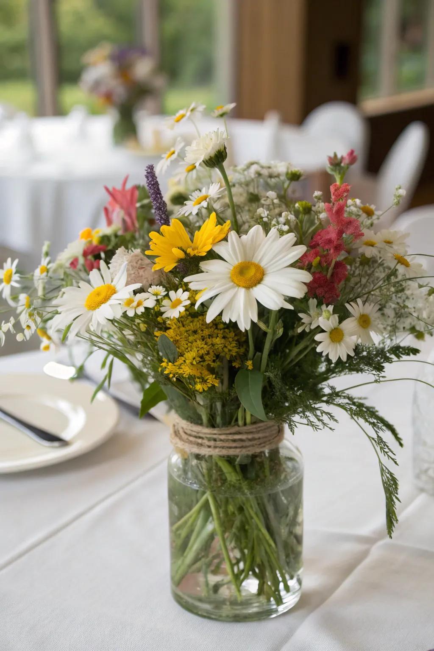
what is distance of the wildflower bouquet at (120, 82) to the camera
309.8 centimetres
Kindly provide the distance between the glass mason jar at (237, 532) and the white daisy at (250, 276).
22.3 centimetres
Looking at the picture, what's the actual width of the wildflower bouquet at (120, 82)?
28.4 centimetres
